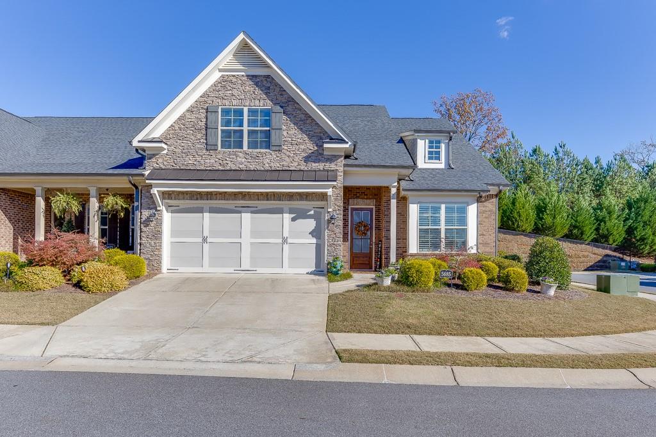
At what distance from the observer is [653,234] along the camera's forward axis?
22828 mm

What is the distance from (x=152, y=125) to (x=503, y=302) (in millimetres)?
12032

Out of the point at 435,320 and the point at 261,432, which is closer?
the point at 261,432

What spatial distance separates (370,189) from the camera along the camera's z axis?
15391mm

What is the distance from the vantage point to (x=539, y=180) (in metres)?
32.5

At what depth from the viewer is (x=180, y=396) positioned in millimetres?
4727

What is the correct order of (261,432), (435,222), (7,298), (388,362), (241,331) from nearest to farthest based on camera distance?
(261,432) → (388,362) → (241,331) → (7,298) → (435,222)

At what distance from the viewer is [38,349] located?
6359 millimetres

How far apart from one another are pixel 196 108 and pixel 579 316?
42.0 ft

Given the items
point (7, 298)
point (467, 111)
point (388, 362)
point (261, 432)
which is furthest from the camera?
point (467, 111)

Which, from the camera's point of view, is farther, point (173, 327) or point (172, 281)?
point (172, 281)

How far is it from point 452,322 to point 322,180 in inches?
240

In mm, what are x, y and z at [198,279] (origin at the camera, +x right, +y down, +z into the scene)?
(-4117, 1961, 12156)

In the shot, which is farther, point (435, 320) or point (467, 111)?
point (467, 111)

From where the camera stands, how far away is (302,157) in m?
13.1

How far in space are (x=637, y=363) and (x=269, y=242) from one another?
10.1 m

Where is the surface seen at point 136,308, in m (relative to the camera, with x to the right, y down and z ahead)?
(-4.56, 2.15, 9.05)

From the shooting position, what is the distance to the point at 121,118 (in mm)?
19266

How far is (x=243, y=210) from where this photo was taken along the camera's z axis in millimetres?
13227

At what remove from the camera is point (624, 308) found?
33.9 feet

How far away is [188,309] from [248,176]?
512 centimetres

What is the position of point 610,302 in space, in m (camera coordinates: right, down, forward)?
(8.07, 2.40, 10.91)

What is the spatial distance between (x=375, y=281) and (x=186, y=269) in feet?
21.4
